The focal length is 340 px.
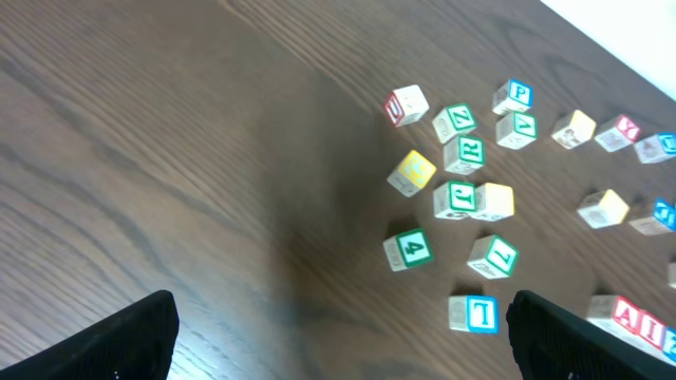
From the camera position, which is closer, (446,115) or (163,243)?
(163,243)

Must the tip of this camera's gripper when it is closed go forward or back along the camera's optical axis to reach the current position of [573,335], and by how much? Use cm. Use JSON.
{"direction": "back", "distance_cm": 2.5}

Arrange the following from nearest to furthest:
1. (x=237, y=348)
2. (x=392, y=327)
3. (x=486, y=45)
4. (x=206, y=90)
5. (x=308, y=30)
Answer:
(x=237, y=348)
(x=392, y=327)
(x=206, y=90)
(x=308, y=30)
(x=486, y=45)

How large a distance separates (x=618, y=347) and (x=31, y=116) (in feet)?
1.315

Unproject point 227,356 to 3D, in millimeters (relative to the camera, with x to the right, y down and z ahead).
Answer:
(-90, 132, 272)

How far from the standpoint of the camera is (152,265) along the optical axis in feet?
0.914

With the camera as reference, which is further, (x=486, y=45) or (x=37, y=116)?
(x=486, y=45)

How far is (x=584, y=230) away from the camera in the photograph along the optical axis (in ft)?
1.297

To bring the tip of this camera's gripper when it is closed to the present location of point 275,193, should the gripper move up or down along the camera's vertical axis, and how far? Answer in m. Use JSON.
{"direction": "up", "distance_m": 0.031}

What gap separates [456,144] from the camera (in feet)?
1.170

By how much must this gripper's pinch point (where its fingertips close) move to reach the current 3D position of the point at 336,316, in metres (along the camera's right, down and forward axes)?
(-0.003, 0.077, 0.206)

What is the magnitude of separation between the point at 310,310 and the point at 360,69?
264 mm

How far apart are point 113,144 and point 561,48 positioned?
0.573m

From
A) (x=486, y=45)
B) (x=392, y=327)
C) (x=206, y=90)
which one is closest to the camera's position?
(x=392, y=327)

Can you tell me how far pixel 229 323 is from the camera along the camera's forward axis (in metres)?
0.279

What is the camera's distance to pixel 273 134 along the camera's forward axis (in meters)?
0.339

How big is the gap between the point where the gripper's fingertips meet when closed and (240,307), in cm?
21.6

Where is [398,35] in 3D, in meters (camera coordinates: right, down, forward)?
(0.071, -0.190, 0.420)

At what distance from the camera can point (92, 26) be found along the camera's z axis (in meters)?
0.329

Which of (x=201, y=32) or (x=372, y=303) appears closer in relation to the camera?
(x=372, y=303)

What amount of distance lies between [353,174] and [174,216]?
168mm

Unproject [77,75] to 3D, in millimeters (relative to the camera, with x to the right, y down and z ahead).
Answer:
(-241, -105, 311)

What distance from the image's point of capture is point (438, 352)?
31.3cm

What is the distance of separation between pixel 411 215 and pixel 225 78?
0.766ft

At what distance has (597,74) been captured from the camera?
488mm

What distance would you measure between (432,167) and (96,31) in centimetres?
35.2

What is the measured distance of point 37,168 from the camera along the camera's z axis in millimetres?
280
